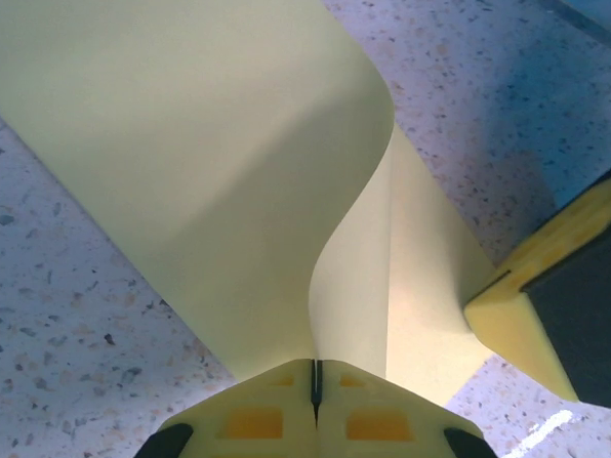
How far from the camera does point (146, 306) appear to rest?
116 millimetres

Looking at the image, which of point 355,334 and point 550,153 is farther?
point 550,153

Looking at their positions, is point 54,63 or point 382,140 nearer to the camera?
point 54,63

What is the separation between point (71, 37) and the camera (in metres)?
0.112

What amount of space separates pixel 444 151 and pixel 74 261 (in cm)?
12.5

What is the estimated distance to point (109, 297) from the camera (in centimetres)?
11.3

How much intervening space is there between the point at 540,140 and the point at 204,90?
128 millimetres

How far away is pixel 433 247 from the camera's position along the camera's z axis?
14.2cm

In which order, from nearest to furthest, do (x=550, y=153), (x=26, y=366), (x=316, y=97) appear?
(x=26, y=366) → (x=316, y=97) → (x=550, y=153)

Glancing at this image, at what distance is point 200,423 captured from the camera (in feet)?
0.202

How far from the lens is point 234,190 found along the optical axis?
123 millimetres

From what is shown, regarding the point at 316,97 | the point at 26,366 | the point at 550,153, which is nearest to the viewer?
the point at 26,366

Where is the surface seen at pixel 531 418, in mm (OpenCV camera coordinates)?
(89, 75, 153)

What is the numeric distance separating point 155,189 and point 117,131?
0.019 metres

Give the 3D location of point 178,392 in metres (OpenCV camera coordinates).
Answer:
(-0.038, 0.049, 0.118)

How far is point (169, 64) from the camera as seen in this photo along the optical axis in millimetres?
118

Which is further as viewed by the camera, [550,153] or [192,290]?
[550,153]

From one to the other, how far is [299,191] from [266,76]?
0.123 feet

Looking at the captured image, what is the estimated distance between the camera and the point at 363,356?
0.129 meters

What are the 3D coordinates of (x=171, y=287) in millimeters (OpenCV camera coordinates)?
(-39, 17, 118)

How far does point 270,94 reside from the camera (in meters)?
0.127

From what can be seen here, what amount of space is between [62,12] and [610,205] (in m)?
0.160

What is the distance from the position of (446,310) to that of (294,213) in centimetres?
6.6
